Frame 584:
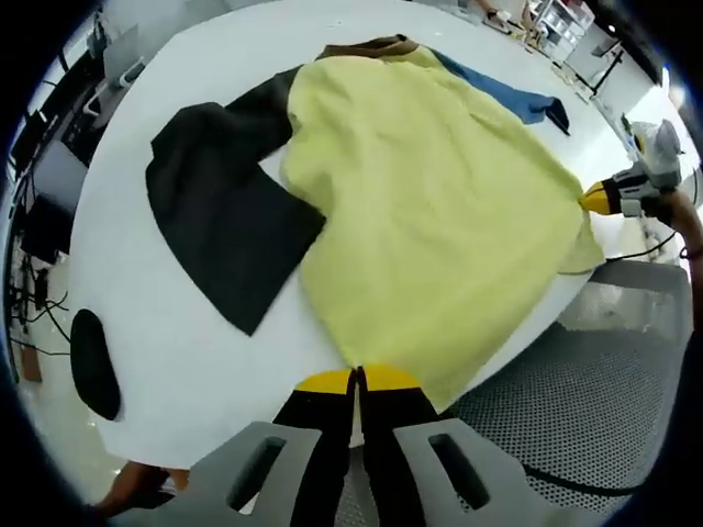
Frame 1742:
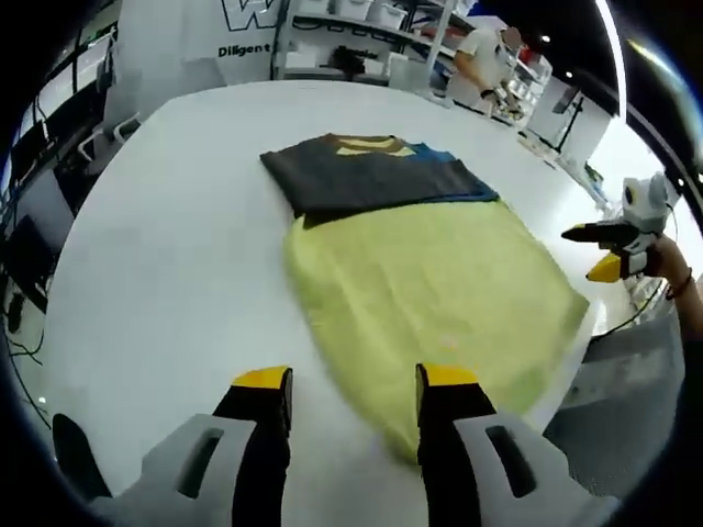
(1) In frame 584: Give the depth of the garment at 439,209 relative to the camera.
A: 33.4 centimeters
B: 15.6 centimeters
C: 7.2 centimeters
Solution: B
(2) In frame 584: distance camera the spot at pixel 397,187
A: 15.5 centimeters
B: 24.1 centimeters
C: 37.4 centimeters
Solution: A
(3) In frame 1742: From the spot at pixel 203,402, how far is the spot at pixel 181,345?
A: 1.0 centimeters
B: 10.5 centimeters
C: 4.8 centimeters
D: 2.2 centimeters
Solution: C
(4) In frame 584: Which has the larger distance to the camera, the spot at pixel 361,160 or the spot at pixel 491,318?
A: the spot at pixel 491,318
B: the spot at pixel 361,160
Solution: B
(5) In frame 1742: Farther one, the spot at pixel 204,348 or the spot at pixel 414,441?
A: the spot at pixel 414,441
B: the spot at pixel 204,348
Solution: B
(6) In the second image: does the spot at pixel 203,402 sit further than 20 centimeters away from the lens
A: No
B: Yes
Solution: A
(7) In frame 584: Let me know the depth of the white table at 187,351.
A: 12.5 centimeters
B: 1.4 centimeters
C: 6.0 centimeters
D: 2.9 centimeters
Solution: A
